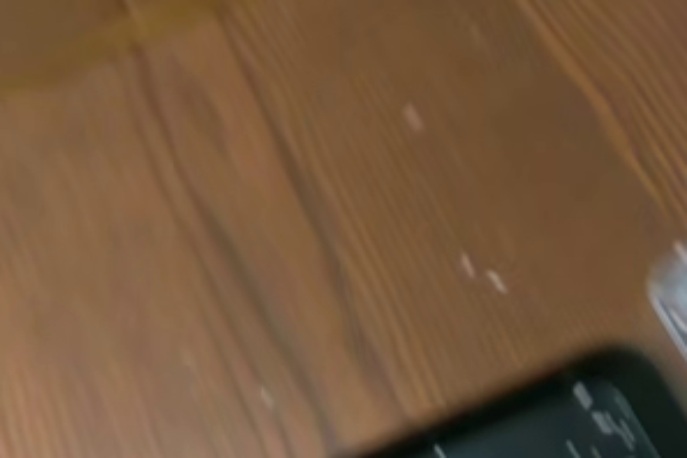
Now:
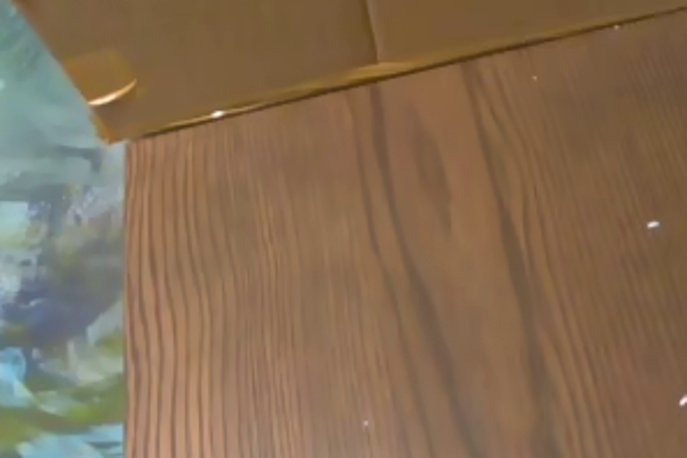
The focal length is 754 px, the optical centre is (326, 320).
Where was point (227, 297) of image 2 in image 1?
[30, 273]
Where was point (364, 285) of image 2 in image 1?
[160, 231]
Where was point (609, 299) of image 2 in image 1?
[385, 190]
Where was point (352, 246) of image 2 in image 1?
[142, 197]
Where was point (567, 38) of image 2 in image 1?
out of view
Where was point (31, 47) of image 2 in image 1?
out of view
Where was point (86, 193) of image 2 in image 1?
out of view
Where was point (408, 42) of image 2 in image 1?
out of view
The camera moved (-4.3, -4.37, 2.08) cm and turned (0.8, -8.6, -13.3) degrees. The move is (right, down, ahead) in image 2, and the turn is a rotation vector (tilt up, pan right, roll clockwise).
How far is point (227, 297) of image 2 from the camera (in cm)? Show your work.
Same point in image 1: (30, 273)
Lens distortion: small
Corrected for the turn = (30, 273) rotated by (-0.8, 8.6, 13.3) degrees = (170, 234)
Shift in y = 234 - 297 = -63 px
Pixels from centre = 234 - 320 = -86 px
Depth = (focal length * move down - pixels from centre * move ahead) / shift = (754 * (-4.37) - (-86) * 2.08) / (-63) = (-3294.98 - (-178.88)) / (-63) = -3116.1 / (-63) = 49.5 cm
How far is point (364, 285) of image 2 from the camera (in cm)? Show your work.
Same point in image 1: (160, 231)
Lens distortion: small
Corrected for the turn = (160, 231) rotated by (-0.8, 8.6, 13.3) degrees = (298, 221)
Shift in x = 298 - 364 = -66 px
Pixels from centre = 298 - 326 = -28 px
Depth = (focal length * move right - pixels from centre * move ahead) / shift = (754 * (-4.3) - (-28) * 2.08) / (-66) = (-3242.2 - (-58.24)) / (-66) = -3183.96 / (-66) = 48.2 cm
